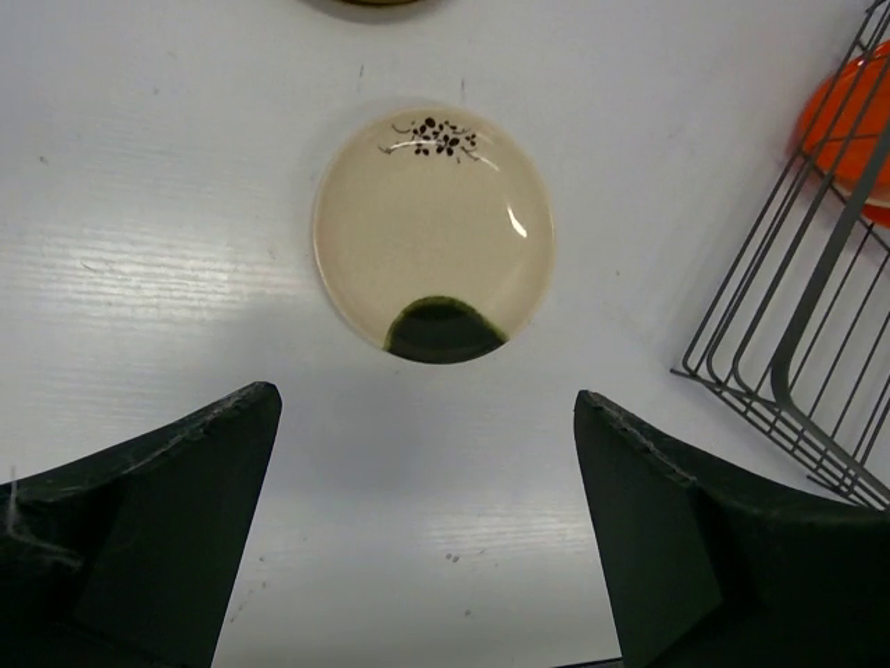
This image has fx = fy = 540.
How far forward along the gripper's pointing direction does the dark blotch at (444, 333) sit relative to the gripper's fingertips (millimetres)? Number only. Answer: 130
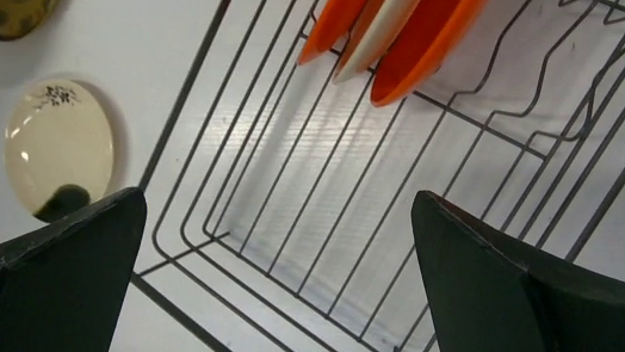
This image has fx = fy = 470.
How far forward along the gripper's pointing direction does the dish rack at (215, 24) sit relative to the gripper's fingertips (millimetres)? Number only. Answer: 278
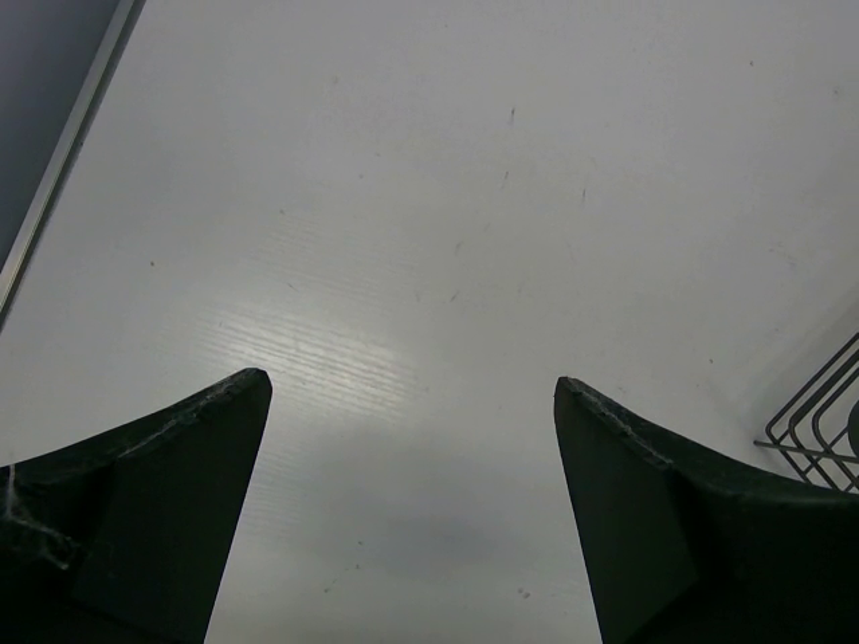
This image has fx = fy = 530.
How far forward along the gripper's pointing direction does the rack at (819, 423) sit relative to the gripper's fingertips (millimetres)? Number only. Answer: 116
